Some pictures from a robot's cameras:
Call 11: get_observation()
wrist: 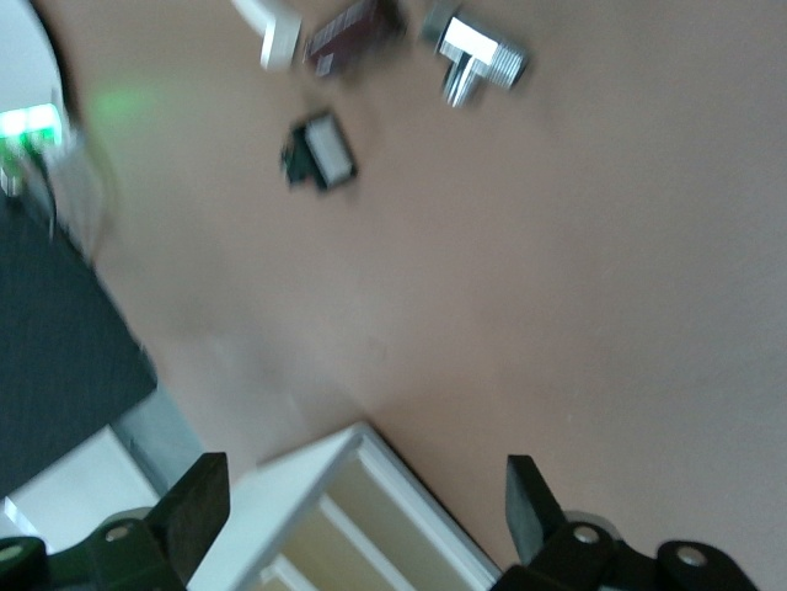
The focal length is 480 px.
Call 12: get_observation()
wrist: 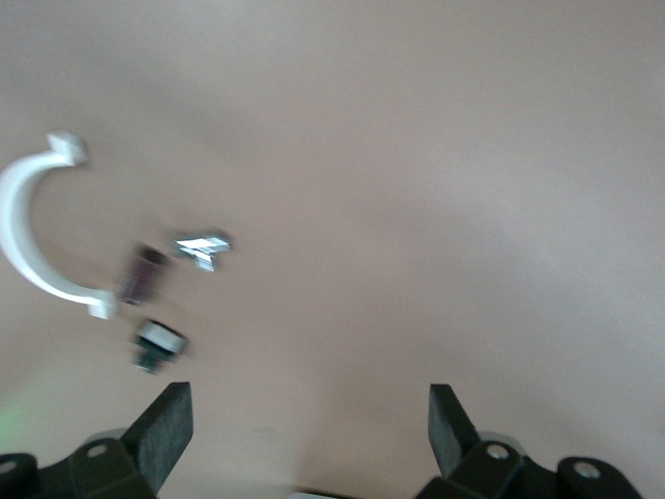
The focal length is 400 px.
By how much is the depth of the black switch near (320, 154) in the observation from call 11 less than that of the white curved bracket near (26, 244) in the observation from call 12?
114 mm

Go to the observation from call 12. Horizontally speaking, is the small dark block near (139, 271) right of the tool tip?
nope

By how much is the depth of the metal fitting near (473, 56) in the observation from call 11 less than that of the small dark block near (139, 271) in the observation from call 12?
180 mm

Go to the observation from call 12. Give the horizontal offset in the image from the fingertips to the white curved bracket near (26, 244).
left: 332 mm

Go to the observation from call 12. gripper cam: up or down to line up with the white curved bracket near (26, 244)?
up

